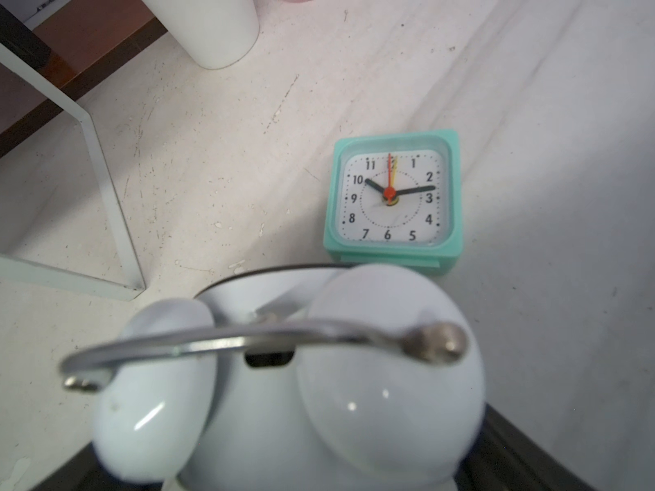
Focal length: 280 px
camera proximity the spot at pixel x=487, y=320 vs the spot at pixel x=412, y=82 - the spot at pixel x=487, y=320
depth at the spot at pixel x=60, y=102 - 229 millimeters
the spot at pixel x=587, y=396 camera depth - 122 millimeters
viewer distance to the spot at pixel x=615, y=235 - 138 millimeters
